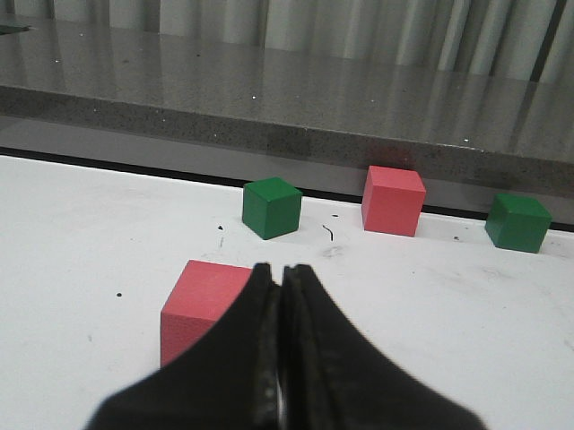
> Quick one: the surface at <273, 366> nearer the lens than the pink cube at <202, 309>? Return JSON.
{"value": true}
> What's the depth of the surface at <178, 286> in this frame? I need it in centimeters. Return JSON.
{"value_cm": 30.7}
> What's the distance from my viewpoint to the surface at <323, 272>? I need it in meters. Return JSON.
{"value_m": 0.440}
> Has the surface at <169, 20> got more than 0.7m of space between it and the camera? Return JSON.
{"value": true}
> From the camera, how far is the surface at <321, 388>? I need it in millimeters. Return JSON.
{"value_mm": 69}
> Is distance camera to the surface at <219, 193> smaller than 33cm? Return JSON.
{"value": false}
